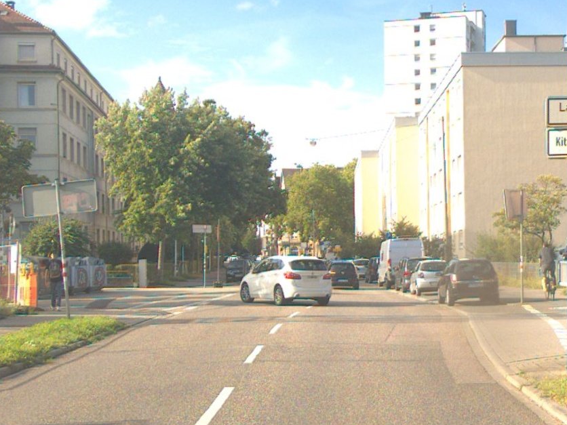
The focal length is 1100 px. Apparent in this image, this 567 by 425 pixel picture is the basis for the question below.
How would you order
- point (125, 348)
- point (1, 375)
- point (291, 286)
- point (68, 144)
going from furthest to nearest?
point (68, 144), point (291, 286), point (125, 348), point (1, 375)

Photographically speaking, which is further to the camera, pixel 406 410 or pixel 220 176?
pixel 220 176

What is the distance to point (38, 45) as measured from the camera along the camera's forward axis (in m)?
76.5

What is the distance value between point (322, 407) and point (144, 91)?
53085mm

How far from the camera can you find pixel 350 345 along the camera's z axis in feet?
61.0

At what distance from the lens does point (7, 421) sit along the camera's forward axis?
36.9 feet

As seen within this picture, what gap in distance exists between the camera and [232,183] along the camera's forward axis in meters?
64.5

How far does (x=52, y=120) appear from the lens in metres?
76.0

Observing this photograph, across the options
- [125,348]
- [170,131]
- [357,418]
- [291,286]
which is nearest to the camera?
[357,418]

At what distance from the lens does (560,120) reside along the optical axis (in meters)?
13.6

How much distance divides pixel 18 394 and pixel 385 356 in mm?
5657

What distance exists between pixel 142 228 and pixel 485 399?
52698mm

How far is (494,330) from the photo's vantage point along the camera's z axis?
20768mm

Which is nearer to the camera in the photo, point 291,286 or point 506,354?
point 506,354

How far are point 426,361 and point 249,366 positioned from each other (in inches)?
101

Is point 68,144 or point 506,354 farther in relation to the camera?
point 68,144

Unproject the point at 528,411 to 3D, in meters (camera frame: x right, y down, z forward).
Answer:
(2.52, 1.95, 11.06)

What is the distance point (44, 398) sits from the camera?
13.3 meters

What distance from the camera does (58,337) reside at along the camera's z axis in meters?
21.2

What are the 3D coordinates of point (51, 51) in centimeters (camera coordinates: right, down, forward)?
(-1575, -1045, 7667)

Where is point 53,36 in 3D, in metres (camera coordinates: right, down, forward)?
(-15.53, -11.37, 76.33)

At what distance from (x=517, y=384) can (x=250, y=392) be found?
328cm

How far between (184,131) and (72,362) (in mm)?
46061
